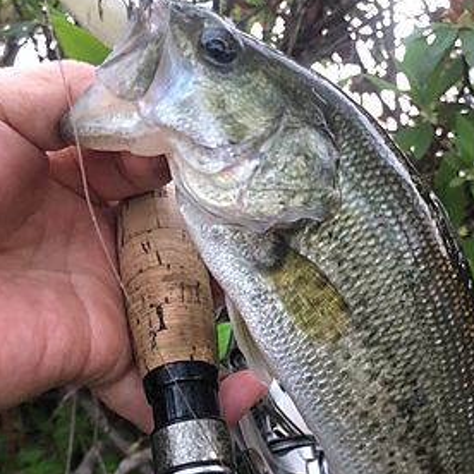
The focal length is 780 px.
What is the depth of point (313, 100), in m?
0.22
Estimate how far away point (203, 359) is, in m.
0.23
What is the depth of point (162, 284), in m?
0.24
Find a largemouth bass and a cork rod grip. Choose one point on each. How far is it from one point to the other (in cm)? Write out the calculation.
Largemouth bass: at (359, 335), depth ≈ 22.2 cm
Cork rod grip: at (164, 284), depth ≈ 23.6 cm
Gap in the image plane ≈ 6.0 cm
Depth gap = 23.6 − 22.2 = 1.4 cm
Total distance = √(gap in the image plane² + depth gap²) = √(6.0² + 1.4²) = 6.2 cm
